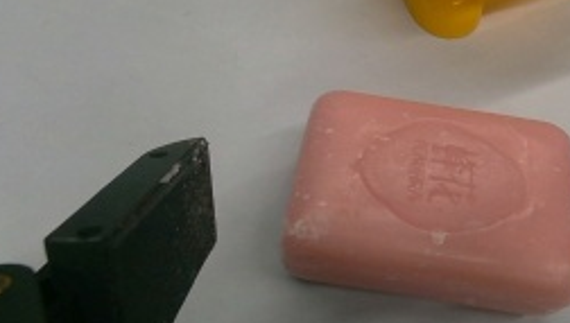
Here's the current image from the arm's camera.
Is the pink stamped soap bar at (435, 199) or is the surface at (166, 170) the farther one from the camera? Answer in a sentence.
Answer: The pink stamped soap bar at (435, 199) is further away.
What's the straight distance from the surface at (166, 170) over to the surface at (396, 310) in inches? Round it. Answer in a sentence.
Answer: It's about 3 inches.
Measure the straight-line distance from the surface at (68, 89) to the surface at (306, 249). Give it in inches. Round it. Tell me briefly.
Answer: Just about 4 inches.
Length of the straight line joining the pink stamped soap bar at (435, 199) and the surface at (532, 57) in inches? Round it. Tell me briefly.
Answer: Straight line: 4 inches.
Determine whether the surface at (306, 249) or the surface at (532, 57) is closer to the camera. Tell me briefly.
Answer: Looks like the surface at (306, 249).
